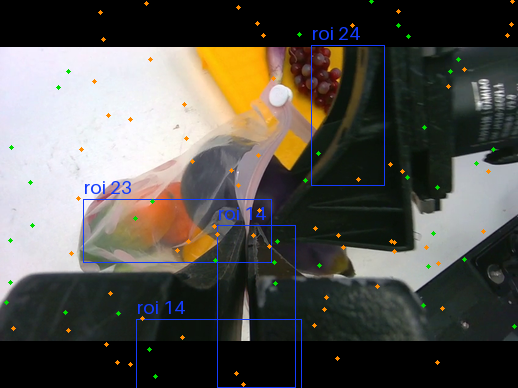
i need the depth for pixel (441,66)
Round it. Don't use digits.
eleven centimetres
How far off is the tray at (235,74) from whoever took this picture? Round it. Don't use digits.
forty-eight centimetres
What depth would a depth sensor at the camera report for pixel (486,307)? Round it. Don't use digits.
forty-two centimetres
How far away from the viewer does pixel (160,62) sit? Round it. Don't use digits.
forty-seven centimetres
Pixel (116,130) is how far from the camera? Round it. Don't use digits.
forty-two centimetres
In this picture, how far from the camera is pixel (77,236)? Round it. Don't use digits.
thirty-seven centimetres
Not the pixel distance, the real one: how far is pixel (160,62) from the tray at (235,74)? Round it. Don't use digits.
thirteen centimetres
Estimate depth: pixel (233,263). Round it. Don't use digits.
nine centimetres
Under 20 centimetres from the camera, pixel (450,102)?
yep
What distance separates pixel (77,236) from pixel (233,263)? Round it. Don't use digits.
thirty-seven centimetres
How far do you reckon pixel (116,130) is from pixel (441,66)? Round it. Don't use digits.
forty-four centimetres
